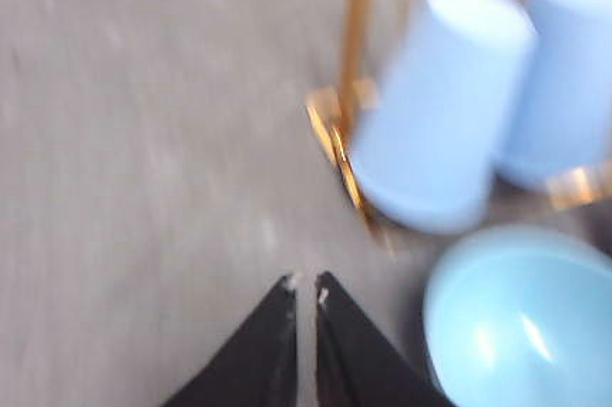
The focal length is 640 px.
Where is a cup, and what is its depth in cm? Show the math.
Pixel: (424, 147)
Endpoints: (381, 84), (505, 121)
Size in pixels = sqrt((505 - 381)**2 + (121 - 84)**2) = 129 px
Real size ~ 6.7 cm
Depth = focal length * real size / size in pixels = 640 * 6.7 / 129 = 33.2 cm
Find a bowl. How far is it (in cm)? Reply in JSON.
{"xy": [550, 345], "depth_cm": 34.8}
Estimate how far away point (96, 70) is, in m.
0.508
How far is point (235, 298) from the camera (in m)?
0.373
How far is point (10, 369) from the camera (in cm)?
33.9
